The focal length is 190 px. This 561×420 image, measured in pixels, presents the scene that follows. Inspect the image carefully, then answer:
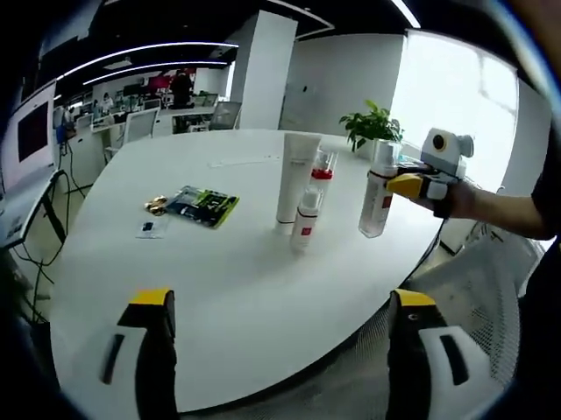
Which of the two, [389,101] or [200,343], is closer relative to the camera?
[200,343]

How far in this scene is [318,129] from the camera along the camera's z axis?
10.048 feet

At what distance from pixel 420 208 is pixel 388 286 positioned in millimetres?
483

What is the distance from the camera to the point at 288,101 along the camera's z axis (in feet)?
11.363

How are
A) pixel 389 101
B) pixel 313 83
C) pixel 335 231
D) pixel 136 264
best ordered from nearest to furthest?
pixel 136 264 → pixel 335 231 → pixel 389 101 → pixel 313 83

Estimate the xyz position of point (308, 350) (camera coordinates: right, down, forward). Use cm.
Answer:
(3.1, 17.2, 17.6)

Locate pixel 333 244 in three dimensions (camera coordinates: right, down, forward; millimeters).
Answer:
(96, 67, 347)

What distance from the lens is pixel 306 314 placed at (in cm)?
22.0

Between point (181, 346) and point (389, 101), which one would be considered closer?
point (181, 346)

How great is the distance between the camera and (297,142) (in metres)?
0.253

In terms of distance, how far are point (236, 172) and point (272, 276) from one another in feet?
1.221

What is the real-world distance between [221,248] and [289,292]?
0.441ft

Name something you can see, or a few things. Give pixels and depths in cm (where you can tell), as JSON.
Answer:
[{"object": "potted plant", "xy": [372, 127], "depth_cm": 86.5}, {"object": "red label", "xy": [386, 201], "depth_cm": 19.1}, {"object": "round white table", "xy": [219, 289], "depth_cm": 23.1}, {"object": "small white bottle", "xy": [306, 220], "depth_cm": 27.4}, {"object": "white mesh chair", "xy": [473, 289]}, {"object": "tall white tube", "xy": [296, 179], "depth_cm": 28.3}]

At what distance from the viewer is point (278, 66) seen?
2.331 meters

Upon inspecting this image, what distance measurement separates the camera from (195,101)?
2.950m

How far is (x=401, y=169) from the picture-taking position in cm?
21.7

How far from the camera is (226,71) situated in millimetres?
4363

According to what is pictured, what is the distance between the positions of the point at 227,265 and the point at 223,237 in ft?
0.210
